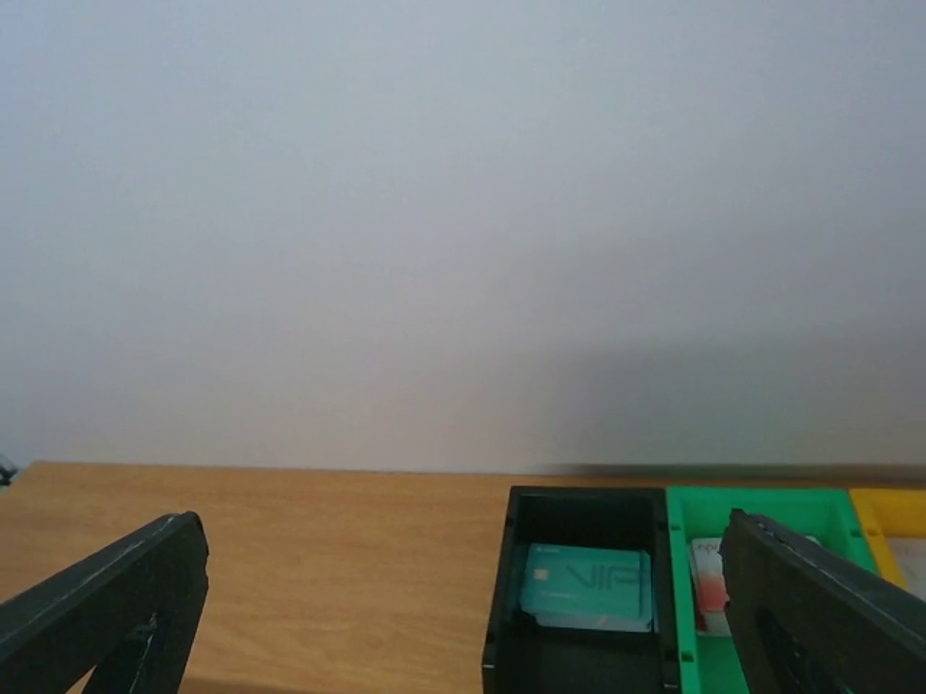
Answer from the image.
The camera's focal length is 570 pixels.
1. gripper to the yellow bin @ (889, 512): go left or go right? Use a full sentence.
With the gripper as reference, the yellow bin @ (889, 512) sits to the right.
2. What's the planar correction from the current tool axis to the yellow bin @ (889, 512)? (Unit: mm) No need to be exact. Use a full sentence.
The sideways and vertical offset from the gripper's axis to the yellow bin @ (889, 512) is 293 mm to the right and 201 mm down.
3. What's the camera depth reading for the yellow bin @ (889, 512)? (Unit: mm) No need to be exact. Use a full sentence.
Along the camera's viewing axis, the yellow bin @ (889, 512) is 386 mm out.
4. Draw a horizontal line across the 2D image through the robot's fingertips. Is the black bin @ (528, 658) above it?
No.
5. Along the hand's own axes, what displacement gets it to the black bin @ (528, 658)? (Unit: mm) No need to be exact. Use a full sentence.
The move that takes the tool tip to the black bin @ (528, 658), in its own frame, is 51 mm to the right, 332 mm down and 212 mm forward.
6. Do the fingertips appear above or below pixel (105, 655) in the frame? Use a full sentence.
The fingertips appear above pixel (105, 655) in the frame.
